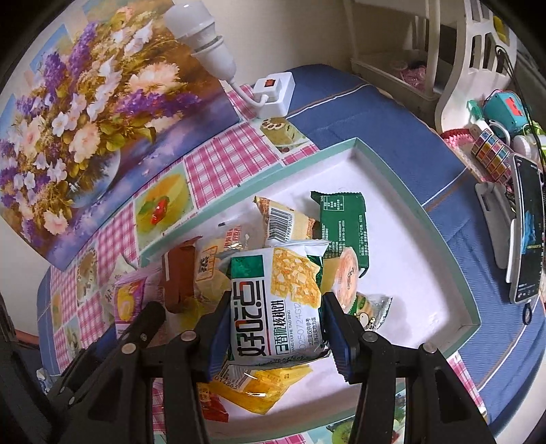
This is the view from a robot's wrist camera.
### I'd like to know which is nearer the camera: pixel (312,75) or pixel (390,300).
pixel (390,300)

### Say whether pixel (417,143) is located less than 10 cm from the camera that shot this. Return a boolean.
false

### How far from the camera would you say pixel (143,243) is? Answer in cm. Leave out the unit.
26.8

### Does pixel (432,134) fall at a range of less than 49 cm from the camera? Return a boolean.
true

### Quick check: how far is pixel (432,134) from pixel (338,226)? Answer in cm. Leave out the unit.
22.9

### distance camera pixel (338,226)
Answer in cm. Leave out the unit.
17.4

